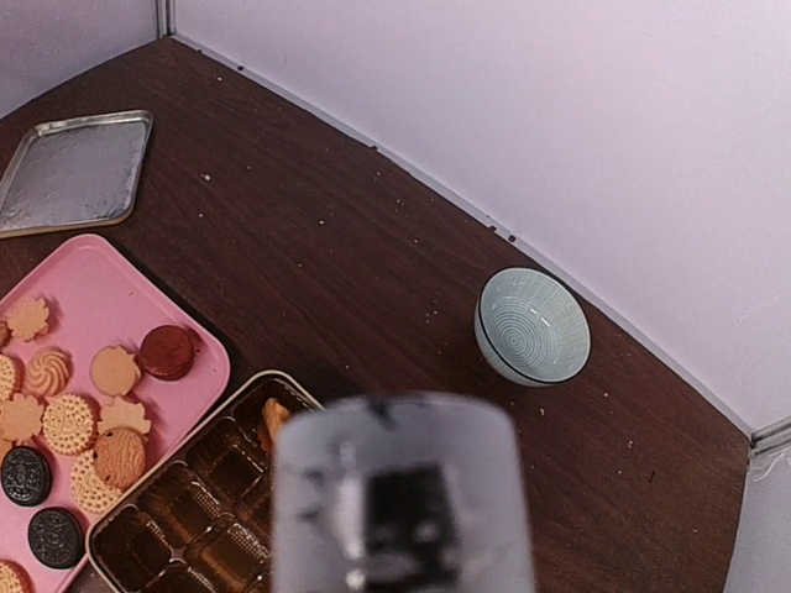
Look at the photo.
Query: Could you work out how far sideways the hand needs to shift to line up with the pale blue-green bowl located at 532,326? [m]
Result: Right by 0.120m.
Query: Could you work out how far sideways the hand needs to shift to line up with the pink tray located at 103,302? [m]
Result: Left by 0.259m.
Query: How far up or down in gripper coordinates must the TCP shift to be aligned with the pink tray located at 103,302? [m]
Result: Down by 0.040m.
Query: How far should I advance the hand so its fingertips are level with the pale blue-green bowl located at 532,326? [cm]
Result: 27.5cm.
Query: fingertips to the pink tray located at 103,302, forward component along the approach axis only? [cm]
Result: 20.7cm.
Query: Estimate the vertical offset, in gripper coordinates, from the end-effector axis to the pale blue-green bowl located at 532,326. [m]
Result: Down by 0.094m.
